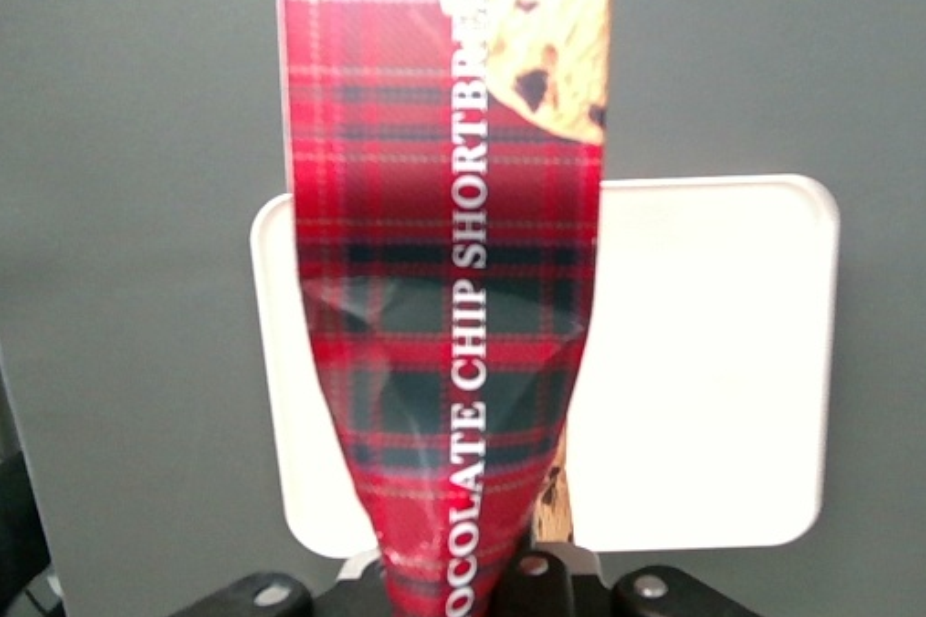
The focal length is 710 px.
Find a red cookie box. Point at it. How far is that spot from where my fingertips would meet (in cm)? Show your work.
Where the fingertips would meet: at (474, 502), depth ≈ 16.3 cm
Red cookie box: at (448, 269), depth ≈ 9.3 cm
Forward = object depth - fingertip depth = 9.3 - 16.3 = -7.0 cm
Right of the fingertips ≈ 0.2 cm
Down from the fingertips ≈ -5.3 cm
Total distance = sqrt(forward^2 + right^2 + down^2) = sqrt((-7.0)^2 + 0.2^2 + (-5.3)^2) = 8.8 cm
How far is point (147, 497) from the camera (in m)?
0.516
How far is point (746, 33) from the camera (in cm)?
45.2
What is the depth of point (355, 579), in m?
0.112
